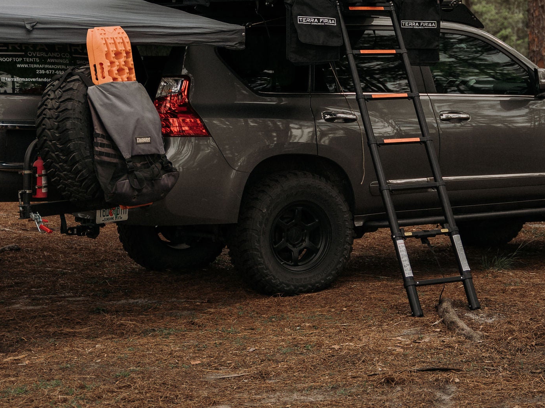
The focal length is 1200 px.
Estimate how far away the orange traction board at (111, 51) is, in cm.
716.0
